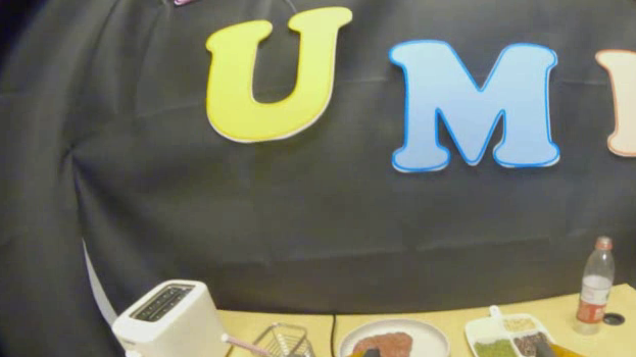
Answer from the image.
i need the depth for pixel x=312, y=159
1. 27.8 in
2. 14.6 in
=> 1. 27.8 in
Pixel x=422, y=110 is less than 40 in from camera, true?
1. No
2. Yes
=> 2. Yes
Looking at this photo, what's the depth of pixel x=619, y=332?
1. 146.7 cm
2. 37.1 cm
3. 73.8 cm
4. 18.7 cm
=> 2. 37.1 cm
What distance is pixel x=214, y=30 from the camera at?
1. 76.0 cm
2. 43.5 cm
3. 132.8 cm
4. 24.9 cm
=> 1. 76.0 cm
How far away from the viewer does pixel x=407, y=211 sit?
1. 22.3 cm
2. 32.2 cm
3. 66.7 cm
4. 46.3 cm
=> 3. 66.7 cm
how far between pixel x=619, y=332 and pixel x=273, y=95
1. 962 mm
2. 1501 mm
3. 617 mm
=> 1. 962 mm
